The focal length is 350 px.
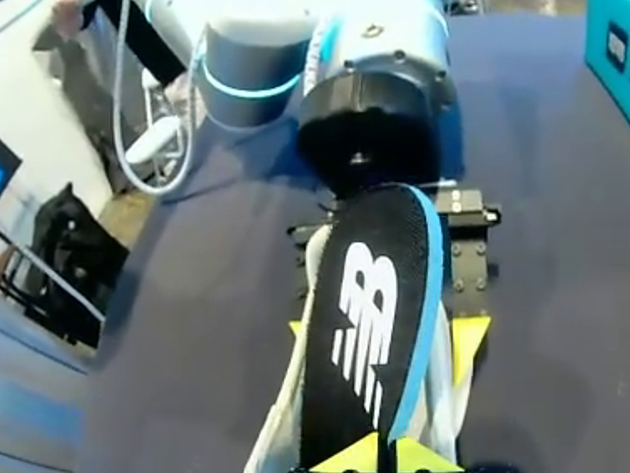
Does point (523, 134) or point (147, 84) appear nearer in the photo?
point (523, 134)

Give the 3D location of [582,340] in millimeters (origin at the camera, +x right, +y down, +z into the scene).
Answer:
(170, 61, 170)

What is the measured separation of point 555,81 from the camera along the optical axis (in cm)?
33.7

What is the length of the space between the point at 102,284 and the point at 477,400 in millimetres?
1993

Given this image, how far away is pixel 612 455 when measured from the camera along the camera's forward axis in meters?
0.119

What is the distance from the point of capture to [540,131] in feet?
0.962

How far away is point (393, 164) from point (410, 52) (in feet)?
0.318

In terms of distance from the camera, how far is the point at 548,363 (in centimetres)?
17.3

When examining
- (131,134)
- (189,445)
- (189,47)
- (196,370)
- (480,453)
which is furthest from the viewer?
(131,134)

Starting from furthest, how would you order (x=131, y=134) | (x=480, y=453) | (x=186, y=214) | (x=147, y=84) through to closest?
(x=131, y=134) → (x=147, y=84) → (x=186, y=214) → (x=480, y=453)

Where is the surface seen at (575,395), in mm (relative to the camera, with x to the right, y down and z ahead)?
(155, 91, 153)

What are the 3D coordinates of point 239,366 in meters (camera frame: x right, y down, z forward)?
(-0.065, 0.103, 0.270)

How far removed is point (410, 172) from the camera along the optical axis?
18.5 centimetres

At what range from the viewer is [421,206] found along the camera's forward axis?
0.120m

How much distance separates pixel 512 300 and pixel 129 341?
1.271 feet

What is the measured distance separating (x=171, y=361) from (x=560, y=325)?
1.093 feet

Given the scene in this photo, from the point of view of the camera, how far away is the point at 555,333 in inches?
7.15

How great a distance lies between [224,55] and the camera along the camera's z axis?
271 mm

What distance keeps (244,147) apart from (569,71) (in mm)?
452

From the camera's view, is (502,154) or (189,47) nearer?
(502,154)

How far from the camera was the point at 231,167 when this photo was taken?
46.3 centimetres

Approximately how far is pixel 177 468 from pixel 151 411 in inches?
2.65

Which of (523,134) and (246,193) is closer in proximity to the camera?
(523,134)
